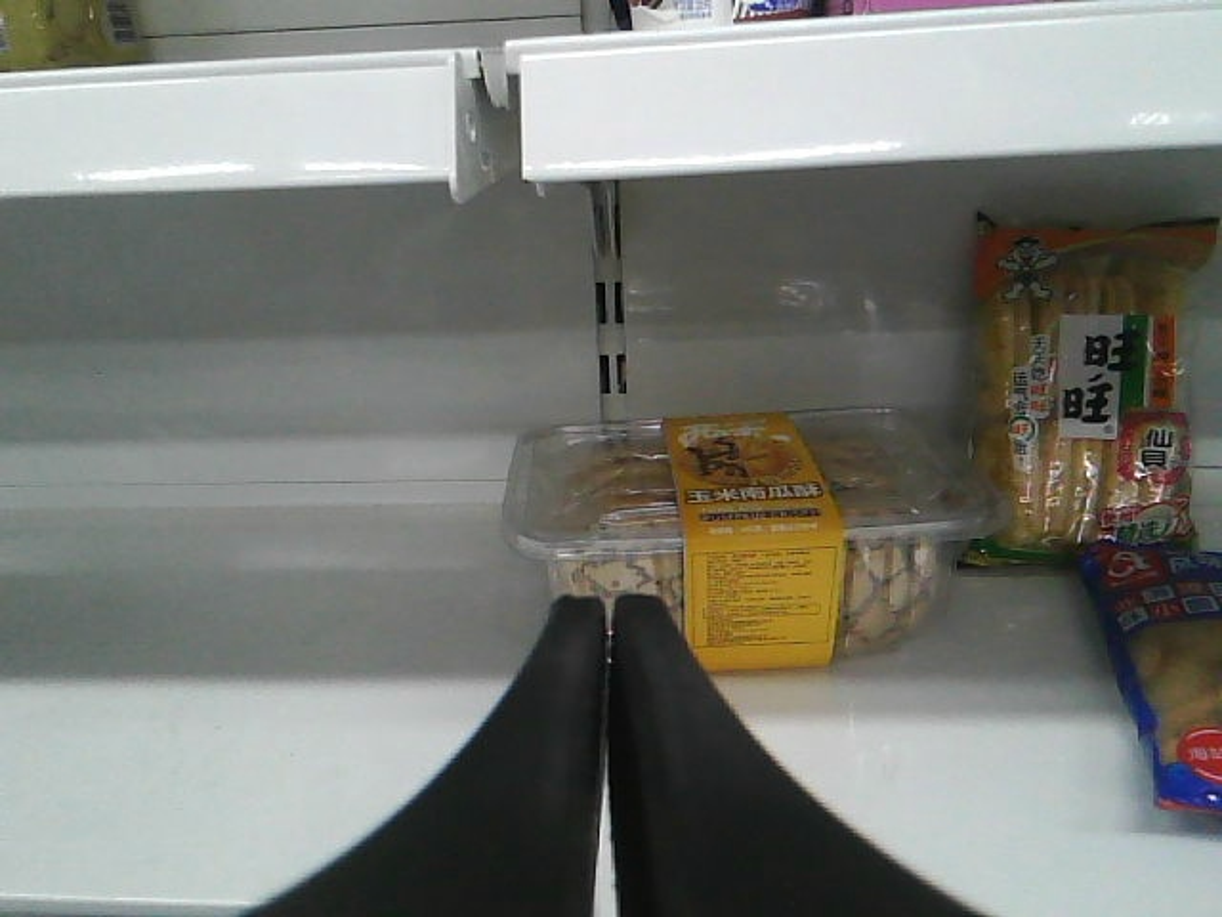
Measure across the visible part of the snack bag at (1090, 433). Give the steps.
Real size ~ 17.7 cm
Edge pixels: (1087, 543), (1097, 230)
Apparent size = sqrt((1097 - 1087)**2 + (543 - 230)**2) = 313 px
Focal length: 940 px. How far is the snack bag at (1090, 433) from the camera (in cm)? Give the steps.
Distance = focal length * real size / apparent size = 940 * 17.7 / 313 = 53.2 cm
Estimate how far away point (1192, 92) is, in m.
0.197
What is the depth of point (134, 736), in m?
0.452
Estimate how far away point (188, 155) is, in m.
0.239
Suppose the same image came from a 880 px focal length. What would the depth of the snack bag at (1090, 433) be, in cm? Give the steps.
Distance = focal length * real size / apparent size = 880 * 17.7 / 313 = 49.8 cm
